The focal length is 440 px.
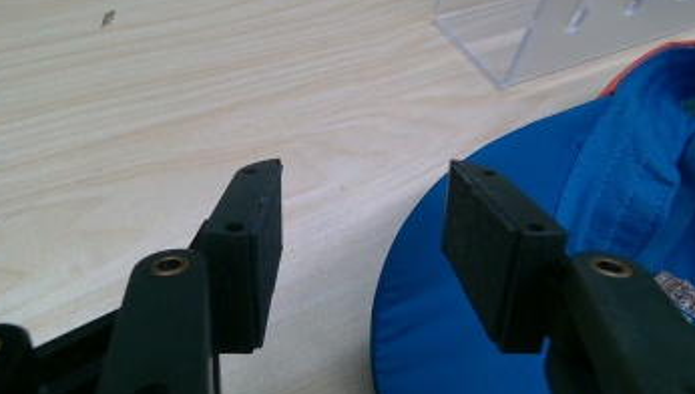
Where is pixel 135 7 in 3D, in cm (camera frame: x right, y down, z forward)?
(-12.2, -10.9, 24.6)

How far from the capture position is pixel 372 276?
0.161 meters

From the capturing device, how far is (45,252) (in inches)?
6.13

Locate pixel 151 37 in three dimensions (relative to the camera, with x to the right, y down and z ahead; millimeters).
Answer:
(-105, -86, 231)

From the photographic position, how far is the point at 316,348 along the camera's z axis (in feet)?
0.472

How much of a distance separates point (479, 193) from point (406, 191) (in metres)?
0.092

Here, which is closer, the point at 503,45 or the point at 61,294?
the point at 61,294

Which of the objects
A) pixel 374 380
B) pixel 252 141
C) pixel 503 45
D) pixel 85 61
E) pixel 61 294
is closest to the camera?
pixel 374 380

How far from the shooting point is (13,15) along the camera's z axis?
0.234 m

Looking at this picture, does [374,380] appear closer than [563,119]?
Yes

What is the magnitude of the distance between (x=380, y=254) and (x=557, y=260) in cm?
9.2

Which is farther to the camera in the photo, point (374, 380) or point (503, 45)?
point (503, 45)

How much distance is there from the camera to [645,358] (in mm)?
54

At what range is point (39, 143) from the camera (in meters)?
0.184

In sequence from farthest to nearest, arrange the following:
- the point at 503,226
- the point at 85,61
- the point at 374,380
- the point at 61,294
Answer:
the point at 85,61 > the point at 61,294 > the point at 374,380 > the point at 503,226

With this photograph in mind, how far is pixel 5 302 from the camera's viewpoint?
144 mm

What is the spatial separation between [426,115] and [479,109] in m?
0.027

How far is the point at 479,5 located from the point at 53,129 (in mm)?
238

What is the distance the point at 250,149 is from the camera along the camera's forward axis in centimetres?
19.1

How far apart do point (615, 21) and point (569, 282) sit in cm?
20.2

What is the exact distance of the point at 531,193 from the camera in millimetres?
149

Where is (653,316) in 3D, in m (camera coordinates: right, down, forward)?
(0.043, 0.017, 0.061)

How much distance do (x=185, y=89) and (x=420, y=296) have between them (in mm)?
151
